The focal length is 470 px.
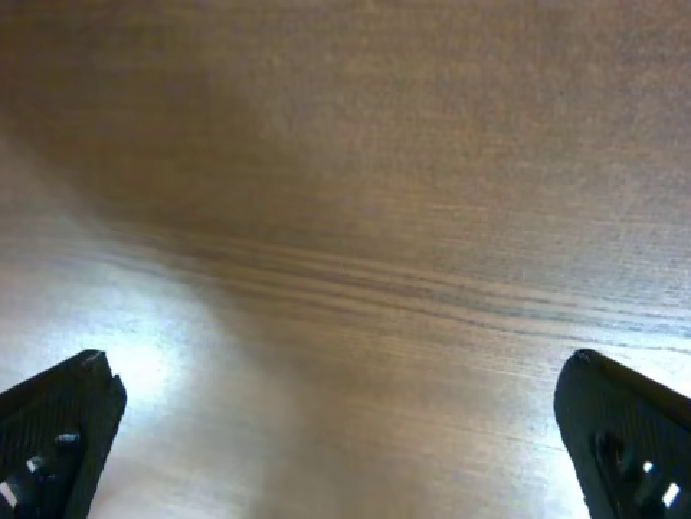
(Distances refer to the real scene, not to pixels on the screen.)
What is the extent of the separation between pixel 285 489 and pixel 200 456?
7.4cm

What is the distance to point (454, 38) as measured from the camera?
24.0cm

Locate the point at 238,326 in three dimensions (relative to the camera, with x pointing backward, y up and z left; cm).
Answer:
(-32.5, -4.7, 7.5)

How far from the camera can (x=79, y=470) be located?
80 millimetres

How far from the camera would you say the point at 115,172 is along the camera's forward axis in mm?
318

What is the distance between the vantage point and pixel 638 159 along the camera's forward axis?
0.233 m

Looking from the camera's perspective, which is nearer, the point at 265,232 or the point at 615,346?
the point at 615,346

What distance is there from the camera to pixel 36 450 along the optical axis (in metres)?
0.067

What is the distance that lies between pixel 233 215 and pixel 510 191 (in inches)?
6.65

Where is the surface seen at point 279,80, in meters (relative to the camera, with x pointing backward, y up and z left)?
(-0.270, 0.104, 0.038)

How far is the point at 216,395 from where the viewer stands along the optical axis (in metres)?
0.348

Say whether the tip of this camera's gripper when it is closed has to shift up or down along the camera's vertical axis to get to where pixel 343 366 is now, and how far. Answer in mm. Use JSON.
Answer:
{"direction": "down", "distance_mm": 37}

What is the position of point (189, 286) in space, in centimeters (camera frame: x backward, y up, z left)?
(-32.8, -1.9, 11.0)

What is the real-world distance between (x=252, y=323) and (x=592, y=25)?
0.259 meters

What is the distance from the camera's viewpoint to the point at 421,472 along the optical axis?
318mm

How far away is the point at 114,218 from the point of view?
33.0cm

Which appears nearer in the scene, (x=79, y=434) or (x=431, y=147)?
(x=79, y=434)

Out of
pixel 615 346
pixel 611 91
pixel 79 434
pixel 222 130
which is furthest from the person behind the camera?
pixel 222 130

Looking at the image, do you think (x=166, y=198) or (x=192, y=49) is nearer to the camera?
(x=192, y=49)

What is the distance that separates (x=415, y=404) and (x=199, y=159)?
21.1 cm

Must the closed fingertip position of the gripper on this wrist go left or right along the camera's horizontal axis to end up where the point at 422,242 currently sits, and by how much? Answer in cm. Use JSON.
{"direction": "right", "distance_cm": 4.7}

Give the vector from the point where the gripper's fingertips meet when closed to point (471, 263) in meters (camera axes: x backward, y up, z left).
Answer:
(-0.174, 0.032, -0.074)

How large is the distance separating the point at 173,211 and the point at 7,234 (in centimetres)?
15.9

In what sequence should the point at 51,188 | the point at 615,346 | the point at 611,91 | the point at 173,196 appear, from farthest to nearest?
the point at 51,188 > the point at 173,196 > the point at 615,346 > the point at 611,91

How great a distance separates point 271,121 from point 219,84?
4.0 cm

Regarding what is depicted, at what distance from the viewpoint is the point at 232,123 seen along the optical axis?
0.937ft

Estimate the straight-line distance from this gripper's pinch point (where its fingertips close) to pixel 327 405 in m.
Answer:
0.239
